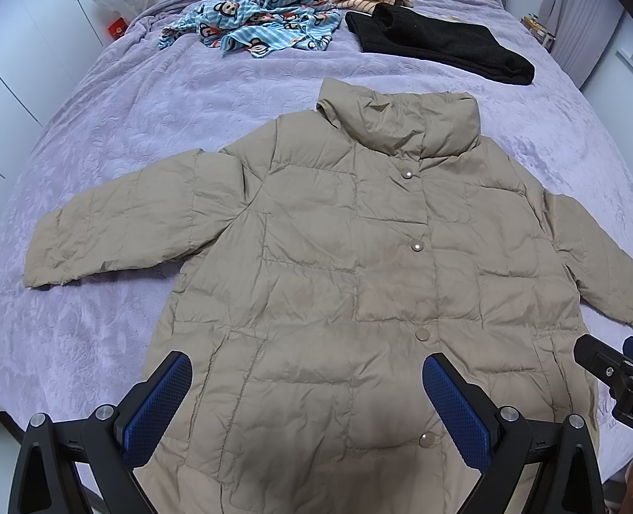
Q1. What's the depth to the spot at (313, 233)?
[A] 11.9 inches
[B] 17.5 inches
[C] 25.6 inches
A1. [A] 11.9 inches

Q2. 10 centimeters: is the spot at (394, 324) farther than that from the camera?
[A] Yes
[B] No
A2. [A] Yes

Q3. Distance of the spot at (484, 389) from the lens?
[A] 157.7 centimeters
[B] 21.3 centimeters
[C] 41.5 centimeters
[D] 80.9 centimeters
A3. [B] 21.3 centimeters

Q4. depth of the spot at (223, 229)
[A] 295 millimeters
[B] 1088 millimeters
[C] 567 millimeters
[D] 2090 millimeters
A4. [A] 295 millimeters

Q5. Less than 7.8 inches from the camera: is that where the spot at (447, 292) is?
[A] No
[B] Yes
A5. [A] No

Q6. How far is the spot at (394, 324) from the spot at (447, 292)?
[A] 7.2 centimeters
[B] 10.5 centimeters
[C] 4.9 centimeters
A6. [A] 7.2 centimeters

